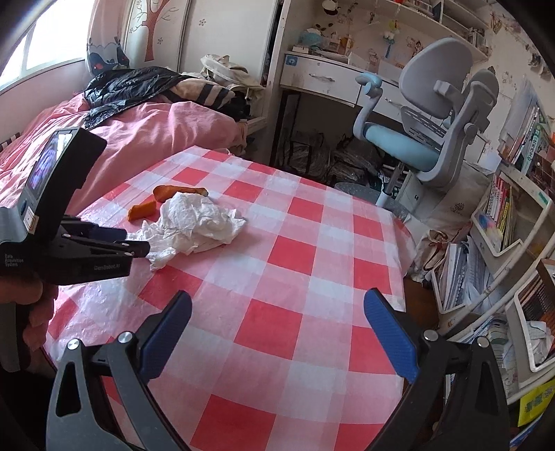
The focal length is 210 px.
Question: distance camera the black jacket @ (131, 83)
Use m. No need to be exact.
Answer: 0.57 metres

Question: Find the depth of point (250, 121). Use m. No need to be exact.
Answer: 0.86 metres

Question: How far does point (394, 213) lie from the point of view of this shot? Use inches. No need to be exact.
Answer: 33 inches

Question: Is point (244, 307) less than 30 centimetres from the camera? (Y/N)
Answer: Y

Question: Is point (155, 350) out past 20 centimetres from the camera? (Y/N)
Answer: N

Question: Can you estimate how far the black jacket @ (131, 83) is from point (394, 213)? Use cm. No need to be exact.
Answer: 128 centimetres

